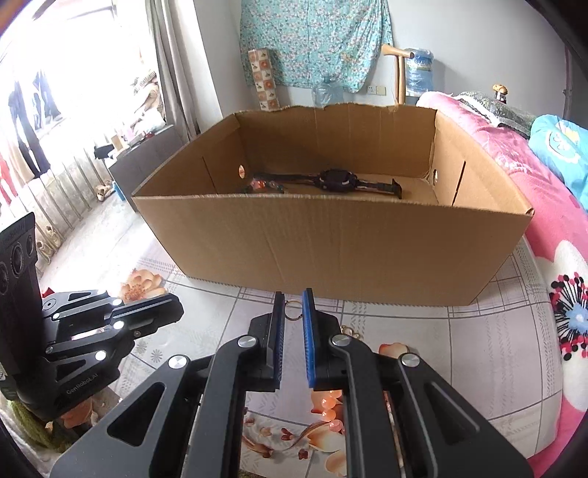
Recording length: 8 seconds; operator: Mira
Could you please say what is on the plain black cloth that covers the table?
The cloth is actually pale with a floral print

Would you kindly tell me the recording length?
8 seconds

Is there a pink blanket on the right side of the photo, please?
Yes, there is

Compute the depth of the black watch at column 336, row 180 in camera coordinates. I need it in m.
0.292

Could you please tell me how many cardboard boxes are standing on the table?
One

